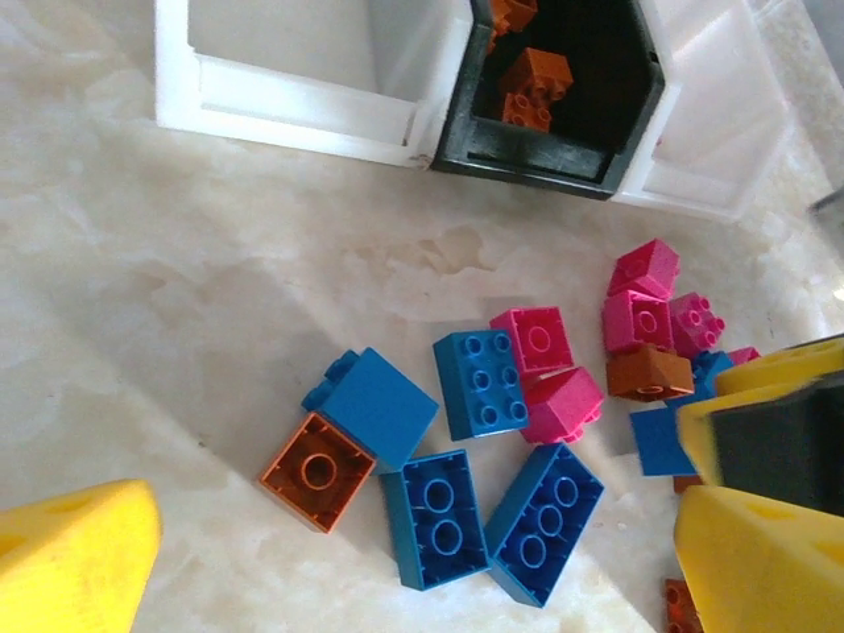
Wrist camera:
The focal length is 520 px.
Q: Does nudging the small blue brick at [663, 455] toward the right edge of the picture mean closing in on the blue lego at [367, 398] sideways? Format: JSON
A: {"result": "no"}
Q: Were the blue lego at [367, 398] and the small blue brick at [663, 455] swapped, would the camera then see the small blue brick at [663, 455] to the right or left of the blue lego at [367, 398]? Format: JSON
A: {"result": "left"}
